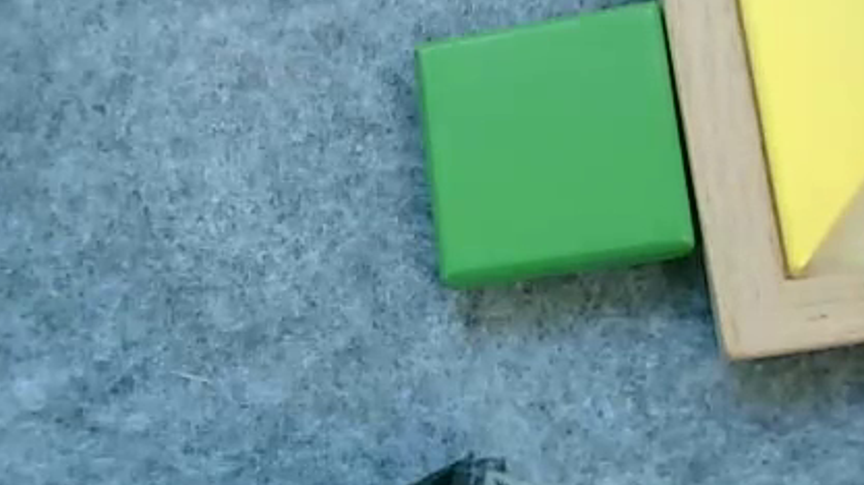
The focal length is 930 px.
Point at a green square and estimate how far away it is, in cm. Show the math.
Position in the image: (556, 148)
Opposite edges: (426, 165), (678, 127)
Size in pixels = √((678 - 426)² + (165 - 127)²) = 255 px
True size ≈ 3.4 cm
Depth = focal length · true size / size in pixels = 930 · 3.4 / 255 = 12.4 cm
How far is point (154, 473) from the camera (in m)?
0.137
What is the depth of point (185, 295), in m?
0.138
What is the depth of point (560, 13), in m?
0.135
